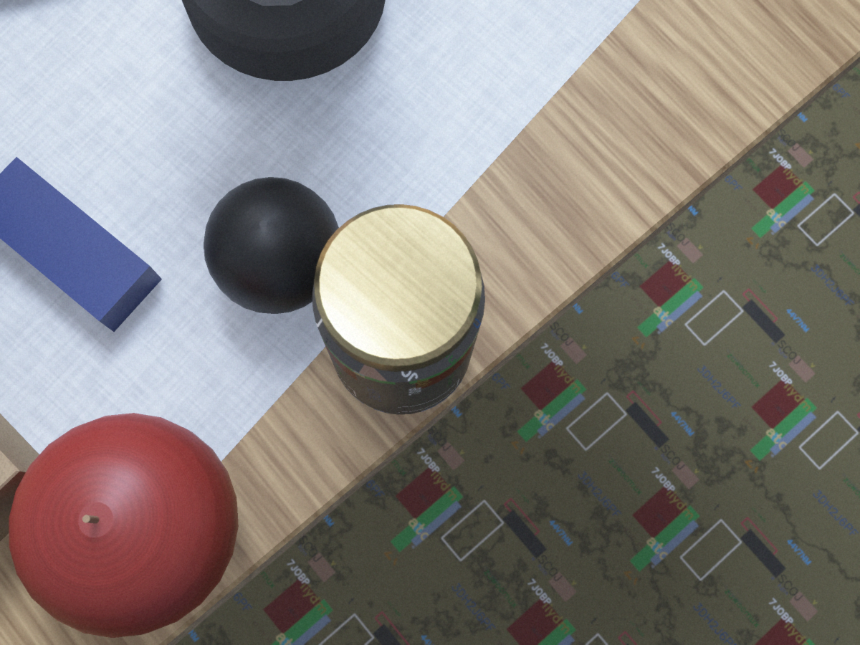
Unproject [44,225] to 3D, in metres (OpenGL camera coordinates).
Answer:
(-0.164, 0.041, -0.420)

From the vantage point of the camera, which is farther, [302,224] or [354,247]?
[302,224]

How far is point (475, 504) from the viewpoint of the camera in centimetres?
125.9

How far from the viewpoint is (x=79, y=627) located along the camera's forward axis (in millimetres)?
352

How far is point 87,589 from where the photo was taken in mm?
339

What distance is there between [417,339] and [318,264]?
4.2cm

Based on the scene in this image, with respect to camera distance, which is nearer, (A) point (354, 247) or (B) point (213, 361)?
(A) point (354, 247)

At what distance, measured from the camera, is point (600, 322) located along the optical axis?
1.316 meters

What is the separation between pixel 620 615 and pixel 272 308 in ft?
3.143

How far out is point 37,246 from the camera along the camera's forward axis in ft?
1.371

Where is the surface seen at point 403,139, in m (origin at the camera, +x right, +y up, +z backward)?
(-0.012, 0.084, -0.454)

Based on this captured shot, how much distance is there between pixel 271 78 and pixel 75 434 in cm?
18.8

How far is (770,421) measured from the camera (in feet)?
4.229

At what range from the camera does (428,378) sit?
34.4cm

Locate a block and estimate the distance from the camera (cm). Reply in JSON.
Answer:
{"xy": [71, 247], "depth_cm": 41.8}

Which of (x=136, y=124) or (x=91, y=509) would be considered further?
(x=136, y=124)

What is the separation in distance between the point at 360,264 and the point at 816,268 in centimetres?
114.9

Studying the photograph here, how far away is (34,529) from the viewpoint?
343mm
